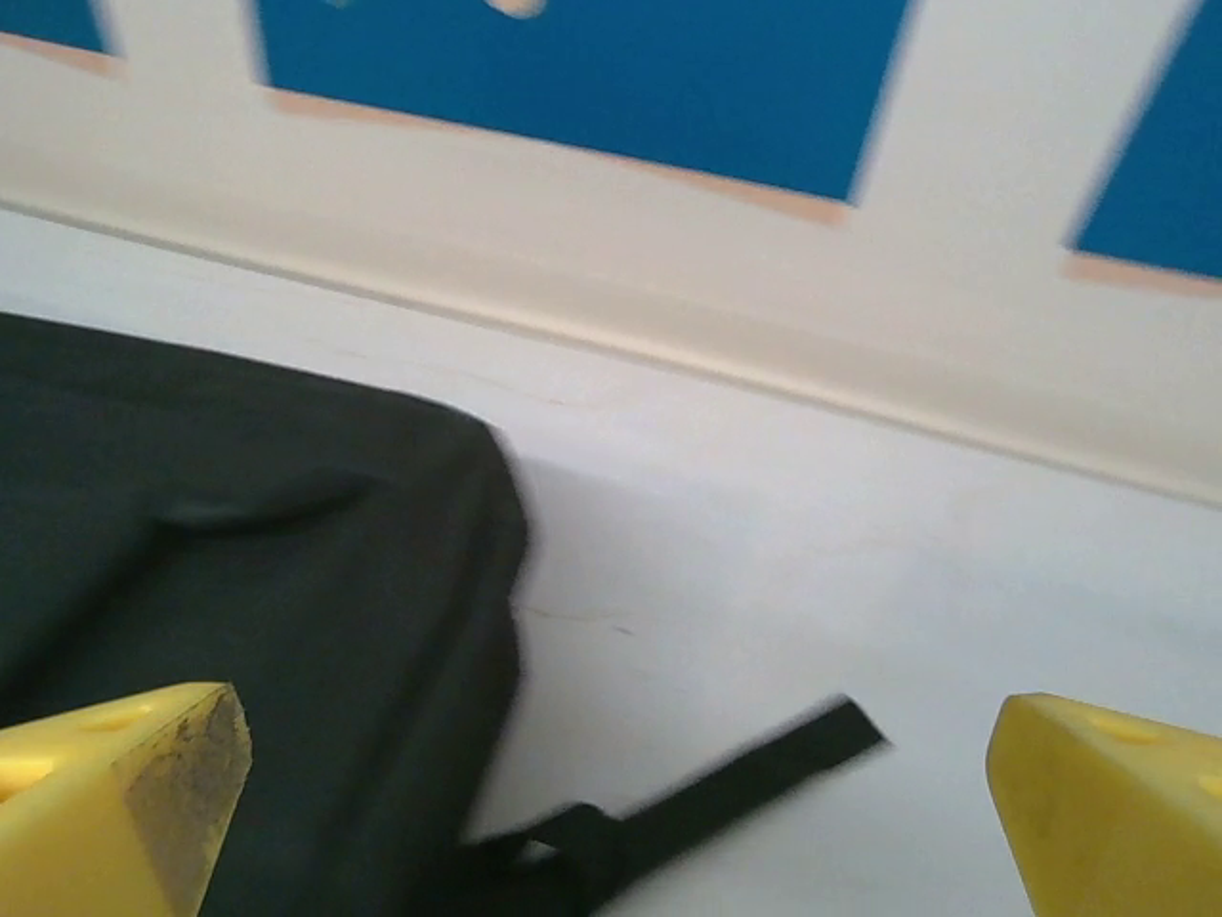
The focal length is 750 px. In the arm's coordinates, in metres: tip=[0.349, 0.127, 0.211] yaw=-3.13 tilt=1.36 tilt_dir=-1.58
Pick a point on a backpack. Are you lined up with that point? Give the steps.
Backpack: at (230, 574)
Where the gripper would land if lowered straight down: below the image
Error right in the image ≈ -0.103 m
Error up in the image ≈ 0.094 m
Image right, in the arm's axes = (cos(yaw), sin(yaw)) = (cos(-3.13), sin(-3.13)) = (-1.000, -0.012)
Image up, in the arm's axes = (-sin(yaw), cos(yaw)) = (0.012, -1.000)
Move = error right * image right + error up * image up = -0.103 * (-1.000, -0.012) + 0.094 * (0.012, -1.000) = (0.104, -0.093) m
New position = tip + move = (0.349, 0.127) + (0.104, -0.093) = (0.453, 0.034) m
Length of the move = sqrt(0.104^2 + (-0.093)^2) = 0.140 m
Lined up (within 0.02 m)? 0.140 >= 0.02, so no
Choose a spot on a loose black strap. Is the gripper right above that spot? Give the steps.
Loose black strap: at (764, 774)
Where the gripper would land if lowered straight down: below the image
Error right in the image ≈ 0.079 m
Error up in the image ≈ 0.100 m
Image right, in the arm's axes = (cos(yaw), sin(yaw)) = (cos(-3.13), sin(-3.13)) = (-1.000, -0.012)
Image up, in the arm's axes = (-sin(yaw), cos(yaw)) = (0.012, -1.000)
Move = error right * image right + error up * image up = 0.079 * (-1.000, -0.012) + 0.100 * (0.012, -1.000) = (-0.078, -0.101) m
New position = tip + move = (0.349, 0.127) + (-0.078, -0.101) = (0.271, 0.026) m
Length of the move = sqrt((-0.078)^2 + (-0.101)^2) = 0.128 m
Lined up (within 0.02 m)? 0.128 >= 0.02, so no
